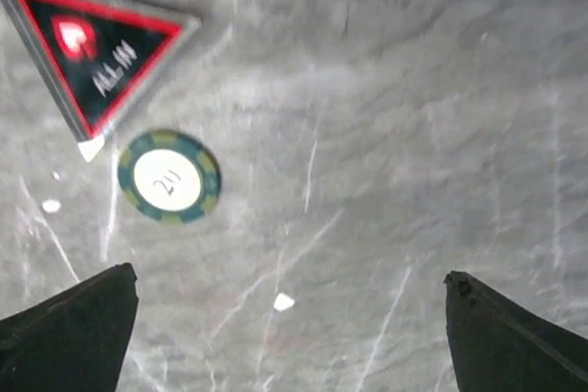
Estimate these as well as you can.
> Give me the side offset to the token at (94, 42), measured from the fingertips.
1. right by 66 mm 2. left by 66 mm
2. left by 66 mm
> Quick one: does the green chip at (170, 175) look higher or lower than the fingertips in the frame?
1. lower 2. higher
2. higher
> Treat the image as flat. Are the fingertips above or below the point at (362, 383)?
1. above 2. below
1. above
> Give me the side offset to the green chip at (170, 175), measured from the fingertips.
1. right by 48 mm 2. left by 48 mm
2. left by 48 mm
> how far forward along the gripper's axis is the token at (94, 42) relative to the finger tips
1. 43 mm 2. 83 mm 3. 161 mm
2. 83 mm
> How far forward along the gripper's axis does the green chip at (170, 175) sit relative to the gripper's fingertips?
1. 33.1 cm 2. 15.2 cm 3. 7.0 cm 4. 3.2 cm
3. 7.0 cm
